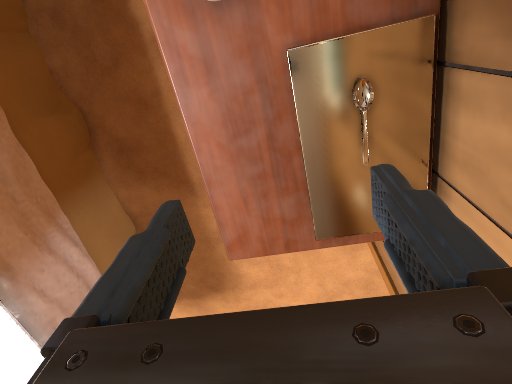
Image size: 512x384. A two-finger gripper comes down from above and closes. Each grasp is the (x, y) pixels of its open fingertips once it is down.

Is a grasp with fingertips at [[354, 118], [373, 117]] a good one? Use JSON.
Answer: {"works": true}

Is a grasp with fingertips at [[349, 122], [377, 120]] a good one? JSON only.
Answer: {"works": true}

